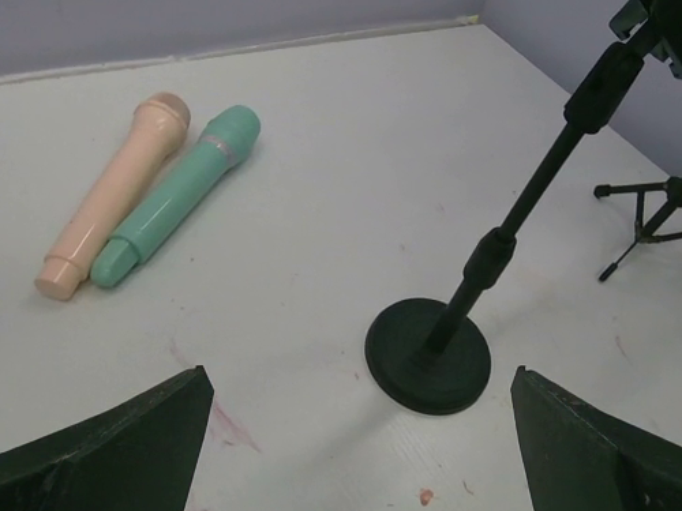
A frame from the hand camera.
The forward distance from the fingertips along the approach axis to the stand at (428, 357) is 17.7 cm.
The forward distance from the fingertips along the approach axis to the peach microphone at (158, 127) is 35.8 cm.
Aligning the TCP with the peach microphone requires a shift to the left.
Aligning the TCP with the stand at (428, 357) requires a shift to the right.
